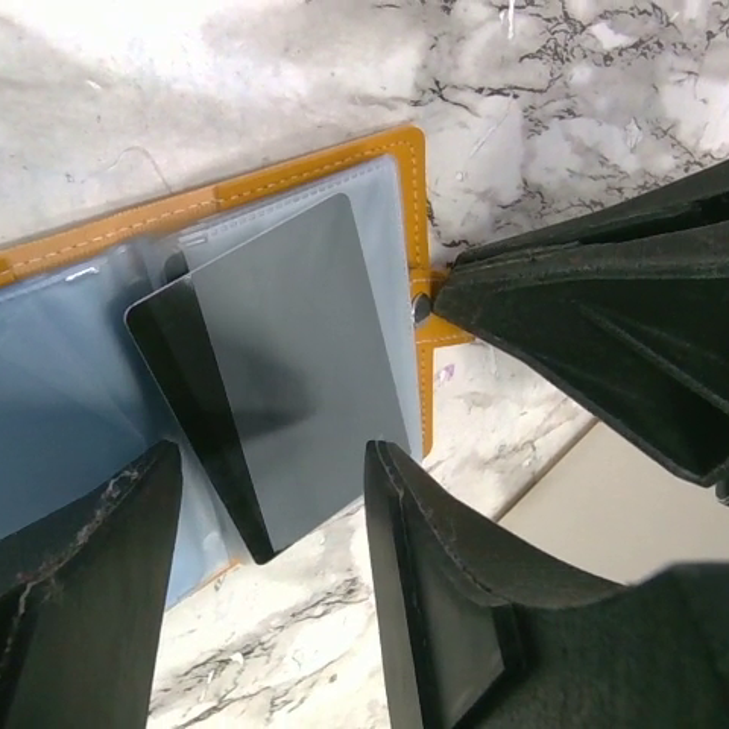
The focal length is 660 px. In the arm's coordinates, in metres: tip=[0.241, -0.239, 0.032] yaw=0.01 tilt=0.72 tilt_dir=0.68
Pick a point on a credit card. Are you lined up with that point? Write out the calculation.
Credit card: at (296, 365)
Spot straight below the gripper: (253, 437)
Error right in the picture ≈ 0.013 m
Error up in the picture ≈ 0.016 m
Picture right, in the arm's axes = (cos(yaw), sin(yaw)) = (cos(0.01), sin(0.01)) = (1.000, 0.010)
Picture up, in the arm's axes = (-sin(yaw), cos(yaw)) = (-0.010, 1.000)
Move = error right × picture right + error up × picture up = 0.013 × (1.000, 0.010) + 0.016 × (-0.010, 1.000) = (0.013, 0.016) m
New position = tip + move = (0.241, -0.239) + (0.013, 0.016) = (0.254, -0.223) m
Length of the move = √(0.013² + 0.016²) = 0.021 m
Lined up (within 0.02 m)? 0.021 ≥ 0.02, so no
